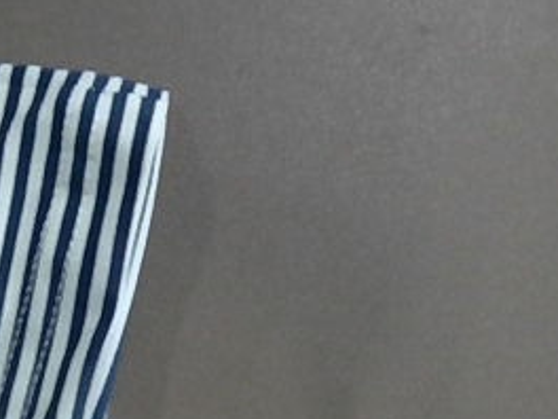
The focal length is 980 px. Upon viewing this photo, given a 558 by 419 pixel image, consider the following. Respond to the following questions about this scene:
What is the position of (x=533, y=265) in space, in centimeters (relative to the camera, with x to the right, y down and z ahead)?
(6.0, 1.4, 24.3)

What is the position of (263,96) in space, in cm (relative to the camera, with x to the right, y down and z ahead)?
(-0.4, -2.6, 23.3)

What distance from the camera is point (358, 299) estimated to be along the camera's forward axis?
0.23 meters

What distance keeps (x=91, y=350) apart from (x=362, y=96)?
0.09 metres

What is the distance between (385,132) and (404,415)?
6.7 centimetres

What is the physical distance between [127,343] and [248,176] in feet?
0.16

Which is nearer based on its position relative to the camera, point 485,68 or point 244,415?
point 244,415

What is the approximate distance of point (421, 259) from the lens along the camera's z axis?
23.6 cm

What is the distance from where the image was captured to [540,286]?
0.24m

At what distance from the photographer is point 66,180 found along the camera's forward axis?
0.21m

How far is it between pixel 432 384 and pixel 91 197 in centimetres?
9.1

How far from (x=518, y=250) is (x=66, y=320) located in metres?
0.11

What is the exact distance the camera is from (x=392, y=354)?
0.23m

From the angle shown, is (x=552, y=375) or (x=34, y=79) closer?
(x=34, y=79)

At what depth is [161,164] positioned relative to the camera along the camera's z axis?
0.23 meters

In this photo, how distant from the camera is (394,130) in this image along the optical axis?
239 millimetres

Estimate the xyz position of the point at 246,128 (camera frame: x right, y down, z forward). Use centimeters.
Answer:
(-0.8, -1.9, 23.1)

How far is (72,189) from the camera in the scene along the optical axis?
0.21 meters

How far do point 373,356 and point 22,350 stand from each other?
8.1cm

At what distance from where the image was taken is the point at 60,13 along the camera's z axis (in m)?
0.23
